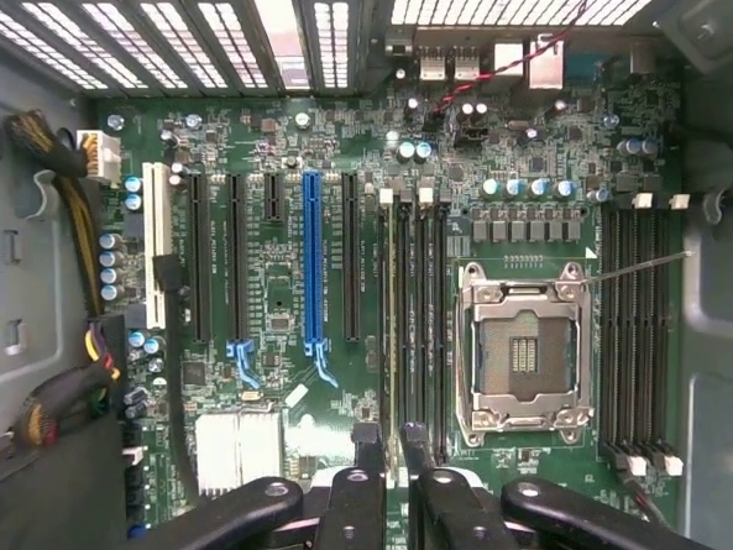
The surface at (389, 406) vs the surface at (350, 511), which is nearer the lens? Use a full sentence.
The surface at (389, 406) and the surface at (350, 511) differ in depth, and the closer of them is the surface at (350, 511).
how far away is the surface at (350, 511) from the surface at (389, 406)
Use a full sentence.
The estimated distance from the surface at (350, 511) to the surface at (389, 406) is 17.8 cm.
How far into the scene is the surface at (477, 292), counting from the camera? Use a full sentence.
The surface at (477, 292) sits 26.5 cm from the camera.
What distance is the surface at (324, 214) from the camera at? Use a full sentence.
Measured from the camera, the surface at (324, 214) is 26.5 cm away.
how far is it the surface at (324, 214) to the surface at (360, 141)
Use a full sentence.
Between the surface at (324, 214) and the surface at (360, 141), the distance is 4.4 cm.
